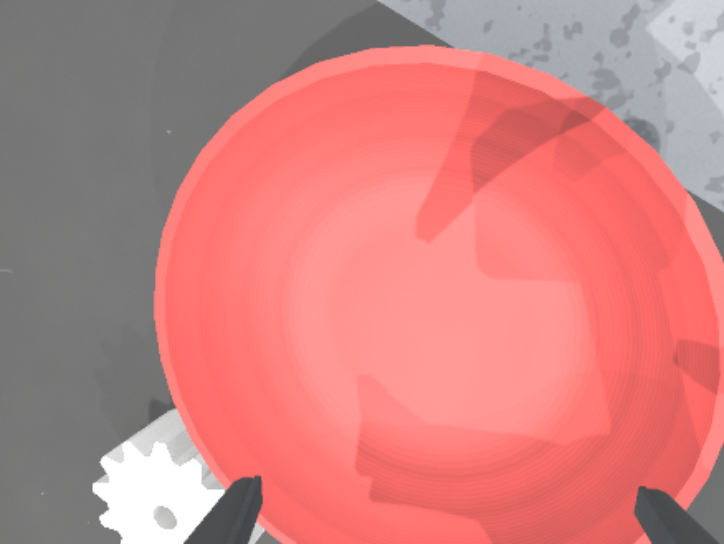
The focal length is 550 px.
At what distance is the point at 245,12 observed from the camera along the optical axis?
14.6 centimetres

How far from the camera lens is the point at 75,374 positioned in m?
0.199

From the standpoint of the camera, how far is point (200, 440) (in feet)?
0.485

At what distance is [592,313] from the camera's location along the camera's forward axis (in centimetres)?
12.6

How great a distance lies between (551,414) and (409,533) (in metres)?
0.051

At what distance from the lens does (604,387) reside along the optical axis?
0.127 m

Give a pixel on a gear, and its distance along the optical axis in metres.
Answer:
(156,486), 0.168 metres

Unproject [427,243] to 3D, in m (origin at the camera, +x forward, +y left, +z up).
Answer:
(0.139, -0.017, 0.007)

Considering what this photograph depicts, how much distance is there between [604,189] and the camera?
11.0 centimetres

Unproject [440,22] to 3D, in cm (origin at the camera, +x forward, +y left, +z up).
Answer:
(13.0, -1.8, 5.7)

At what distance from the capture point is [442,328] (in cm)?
14.3

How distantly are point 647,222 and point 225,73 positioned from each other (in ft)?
0.363

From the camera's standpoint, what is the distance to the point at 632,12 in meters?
0.116

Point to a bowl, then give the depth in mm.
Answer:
(445, 324), 142 mm

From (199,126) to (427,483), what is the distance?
11.7 cm
